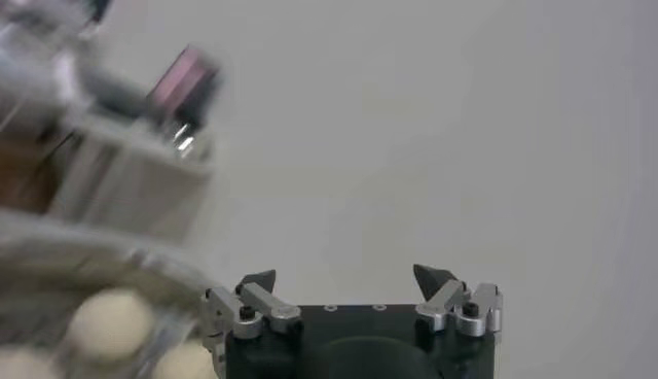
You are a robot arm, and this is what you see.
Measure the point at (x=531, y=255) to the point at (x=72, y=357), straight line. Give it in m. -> 0.535 m
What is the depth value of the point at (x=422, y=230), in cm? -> 53.9 cm
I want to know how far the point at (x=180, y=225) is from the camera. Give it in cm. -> 98.9 cm
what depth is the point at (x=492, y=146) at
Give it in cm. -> 50.8 cm
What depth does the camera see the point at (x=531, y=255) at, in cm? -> 43.9 cm
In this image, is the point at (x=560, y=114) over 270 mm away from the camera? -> yep
